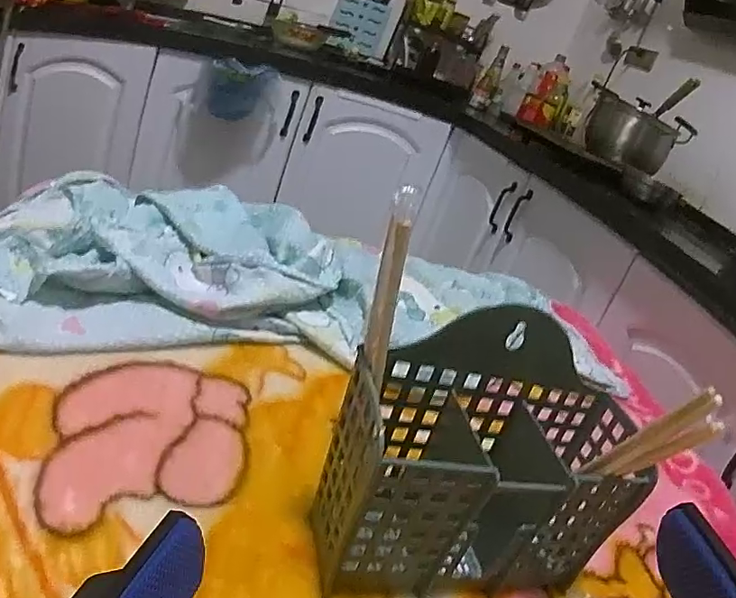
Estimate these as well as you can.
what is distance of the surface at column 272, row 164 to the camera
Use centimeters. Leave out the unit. 144.8
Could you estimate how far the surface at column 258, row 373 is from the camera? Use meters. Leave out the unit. 0.435
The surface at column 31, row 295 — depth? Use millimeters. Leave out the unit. 401
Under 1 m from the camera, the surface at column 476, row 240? No
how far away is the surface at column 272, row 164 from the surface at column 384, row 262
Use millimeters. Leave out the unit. 1268
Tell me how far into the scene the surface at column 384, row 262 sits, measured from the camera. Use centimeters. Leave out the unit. 25.7
